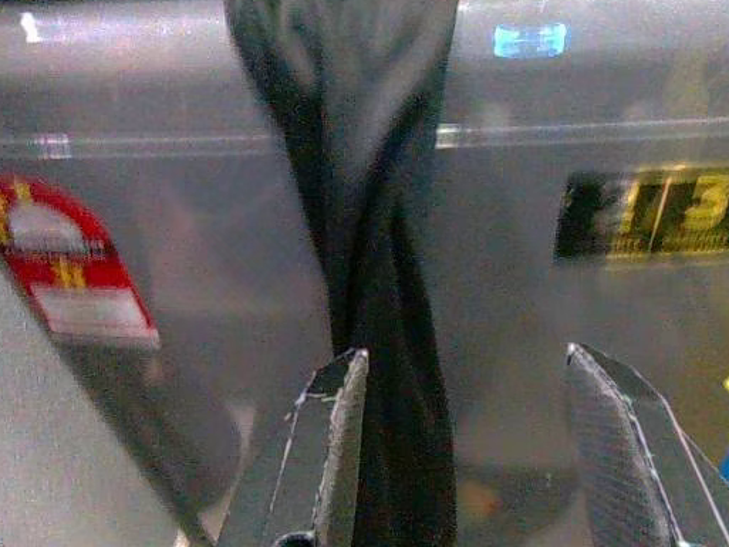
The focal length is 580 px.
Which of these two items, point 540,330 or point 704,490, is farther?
point 540,330

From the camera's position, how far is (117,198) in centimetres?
30.5

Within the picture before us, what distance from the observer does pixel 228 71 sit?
25.8 centimetres

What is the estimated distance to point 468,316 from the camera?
0.327m

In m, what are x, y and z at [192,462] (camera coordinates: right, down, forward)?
(-0.143, 0.157, 0.479)

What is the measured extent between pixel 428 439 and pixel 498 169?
0.187 m

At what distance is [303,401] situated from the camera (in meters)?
0.092

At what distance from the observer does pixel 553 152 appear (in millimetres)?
259

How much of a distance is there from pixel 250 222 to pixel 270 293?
0.049 m

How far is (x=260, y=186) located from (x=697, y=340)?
26.2cm

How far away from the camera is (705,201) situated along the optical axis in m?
0.267

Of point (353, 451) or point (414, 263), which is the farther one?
point (414, 263)

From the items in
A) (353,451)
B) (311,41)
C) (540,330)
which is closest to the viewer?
(353,451)

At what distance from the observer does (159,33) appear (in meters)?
0.267

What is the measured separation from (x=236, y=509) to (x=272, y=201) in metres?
0.231

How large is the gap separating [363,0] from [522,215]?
0.121m

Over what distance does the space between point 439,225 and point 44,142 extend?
0.199 meters

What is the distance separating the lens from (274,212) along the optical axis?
0.296 m

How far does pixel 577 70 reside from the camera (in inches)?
9.47

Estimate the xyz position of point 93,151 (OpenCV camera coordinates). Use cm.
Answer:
(-13.3, -6.0, 29.0)

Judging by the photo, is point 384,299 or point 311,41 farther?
point 384,299

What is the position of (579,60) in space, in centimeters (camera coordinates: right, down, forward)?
(9.0, -9.0, 24.0)

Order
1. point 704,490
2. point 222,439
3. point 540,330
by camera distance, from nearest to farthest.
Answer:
point 704,490 → point 540,330 → point 222,439
